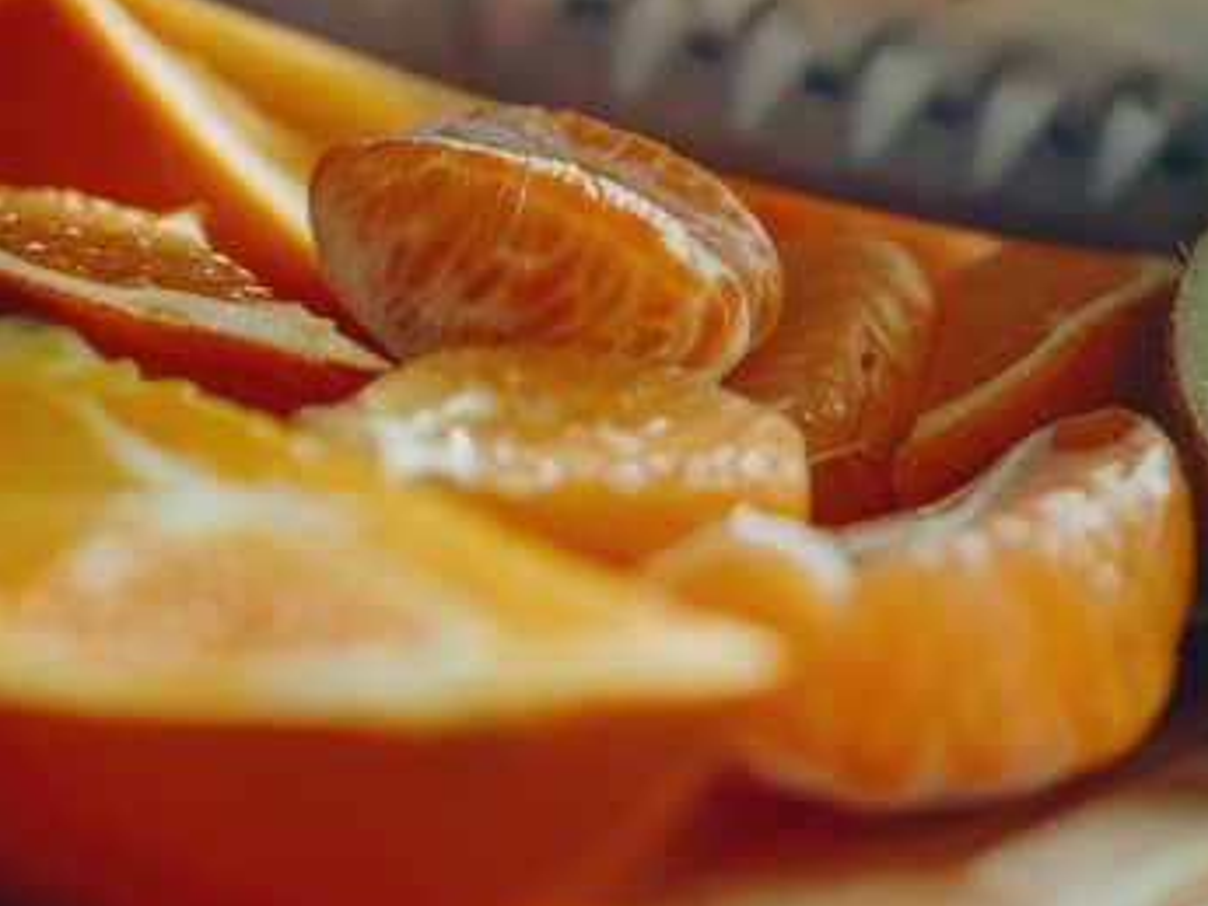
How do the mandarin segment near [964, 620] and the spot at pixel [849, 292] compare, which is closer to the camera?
The mandarin segment near [964, 620]
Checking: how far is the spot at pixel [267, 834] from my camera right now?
29.6 centimeters
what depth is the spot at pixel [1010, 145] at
41.3 centimeters
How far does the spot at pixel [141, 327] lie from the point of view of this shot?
35.2 centimeters
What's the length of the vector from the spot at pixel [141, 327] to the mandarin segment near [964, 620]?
7.8 centimeters
